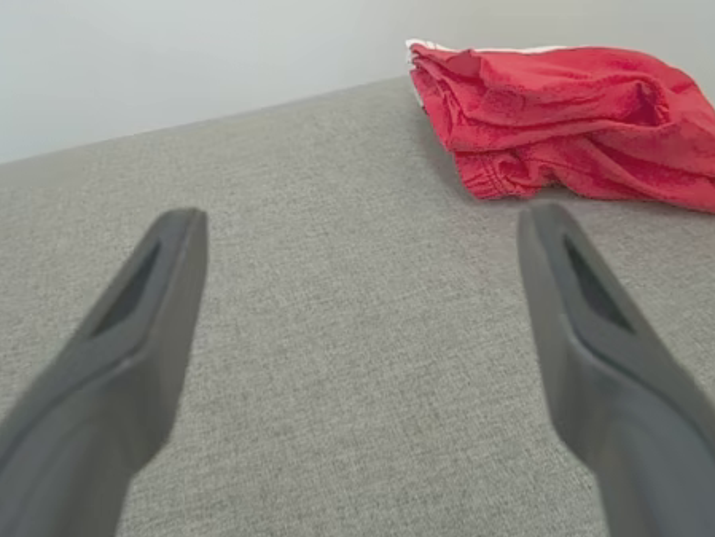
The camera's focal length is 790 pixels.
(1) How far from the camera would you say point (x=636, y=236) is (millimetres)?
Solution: ~327 millimetres
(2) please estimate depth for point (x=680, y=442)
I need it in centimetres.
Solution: ~7.6 centimetres
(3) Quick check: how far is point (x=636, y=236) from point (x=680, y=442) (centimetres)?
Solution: ~26.8 centimetres
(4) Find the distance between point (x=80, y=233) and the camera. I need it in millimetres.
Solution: ~373 millimetres
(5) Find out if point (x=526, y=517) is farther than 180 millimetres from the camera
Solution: Yes
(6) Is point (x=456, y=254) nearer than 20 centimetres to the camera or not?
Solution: No
